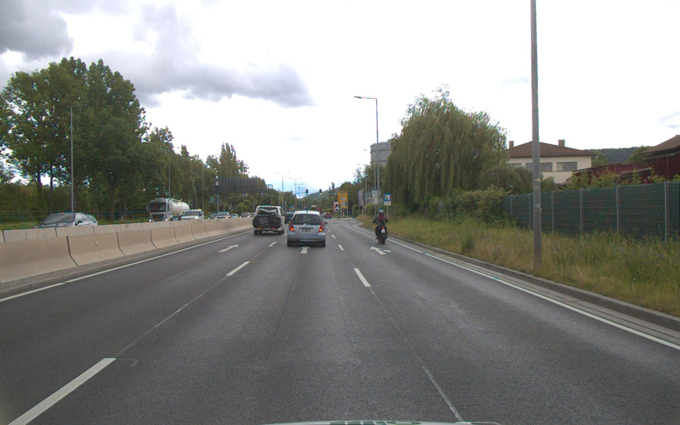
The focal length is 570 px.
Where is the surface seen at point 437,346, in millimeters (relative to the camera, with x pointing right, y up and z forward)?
(1062, -1516, 6605)

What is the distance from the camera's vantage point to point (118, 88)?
2807 inches

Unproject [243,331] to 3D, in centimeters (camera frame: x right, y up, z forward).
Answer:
(-132, -151, 740)

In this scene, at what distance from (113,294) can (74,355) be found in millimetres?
4701

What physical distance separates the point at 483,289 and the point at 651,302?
358 centimetres

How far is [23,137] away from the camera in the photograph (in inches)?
2403

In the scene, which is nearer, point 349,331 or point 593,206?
point 349,331

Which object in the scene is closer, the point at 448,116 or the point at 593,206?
the point at 593,206

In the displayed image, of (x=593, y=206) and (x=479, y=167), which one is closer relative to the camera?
(x=593, y=206)

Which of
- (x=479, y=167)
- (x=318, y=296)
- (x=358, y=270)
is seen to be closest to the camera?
(x=318, y=296)

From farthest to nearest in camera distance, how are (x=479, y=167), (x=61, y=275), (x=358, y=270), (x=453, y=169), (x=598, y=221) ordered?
(x=479, y=167) → (x=453, y=169) → (x=598, y=221) → (x=358, y=270) → (x=61, y=275)

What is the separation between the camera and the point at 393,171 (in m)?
56.3

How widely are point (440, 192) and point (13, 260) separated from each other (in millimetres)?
43459

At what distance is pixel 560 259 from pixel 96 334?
1091cm

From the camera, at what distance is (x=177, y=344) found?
6.57 metres

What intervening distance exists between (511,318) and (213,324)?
4.30 metres

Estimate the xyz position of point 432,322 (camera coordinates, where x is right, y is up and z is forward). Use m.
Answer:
(1.24, -1.56, 8.20)

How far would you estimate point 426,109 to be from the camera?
52998mm

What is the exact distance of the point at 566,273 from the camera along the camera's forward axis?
12451 millimetres

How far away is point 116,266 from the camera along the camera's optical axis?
15.5 meters

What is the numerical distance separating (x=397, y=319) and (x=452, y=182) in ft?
143

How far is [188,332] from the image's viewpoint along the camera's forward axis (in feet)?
23.8

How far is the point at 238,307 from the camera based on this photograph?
30.7ft
